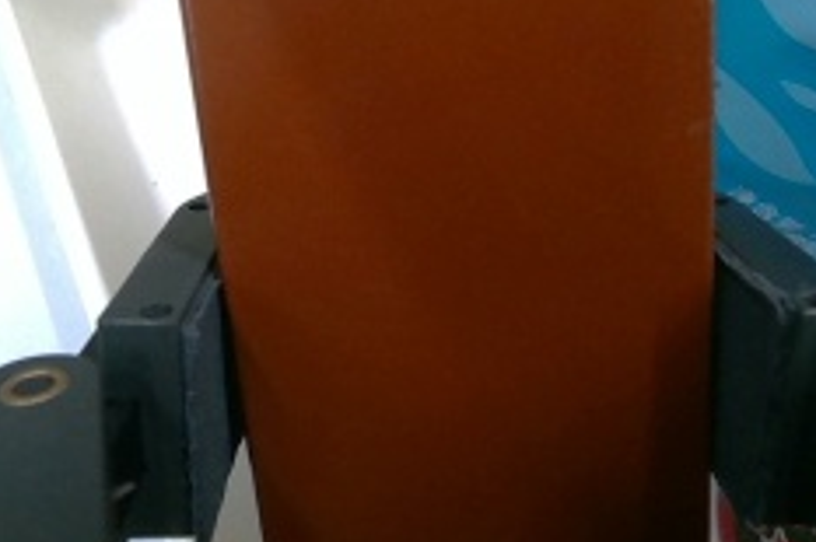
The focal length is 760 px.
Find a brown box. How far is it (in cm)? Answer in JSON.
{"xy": [453, 169], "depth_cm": 7.5}
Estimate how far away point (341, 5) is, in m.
0.072
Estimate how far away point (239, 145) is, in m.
0.074
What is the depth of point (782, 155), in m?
0.159
